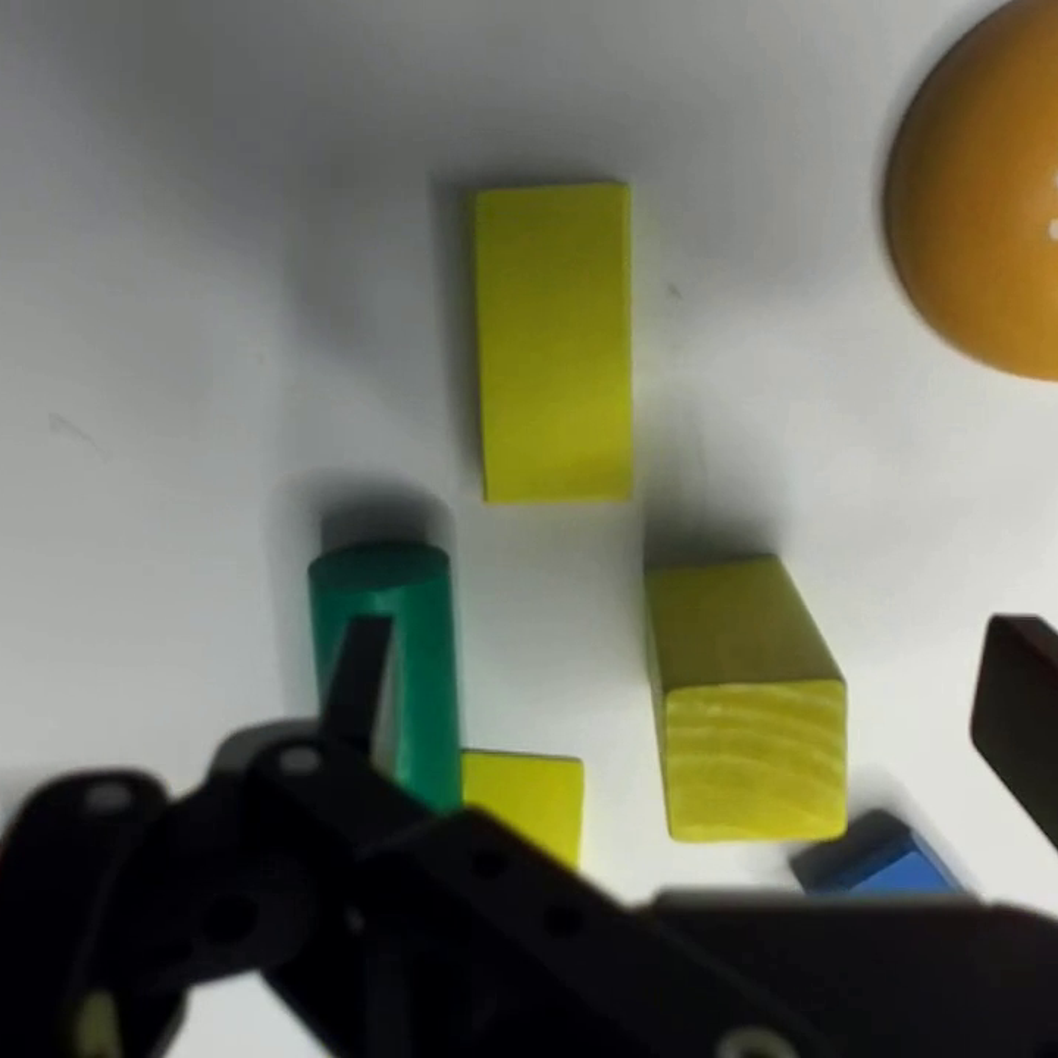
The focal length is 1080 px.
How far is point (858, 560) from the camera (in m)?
0.22
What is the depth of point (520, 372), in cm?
18.8
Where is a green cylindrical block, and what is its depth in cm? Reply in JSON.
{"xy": [371, 578], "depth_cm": 19.9}
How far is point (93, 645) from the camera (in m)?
0.24
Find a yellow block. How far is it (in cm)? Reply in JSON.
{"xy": [547, 229], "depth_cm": 18.0}
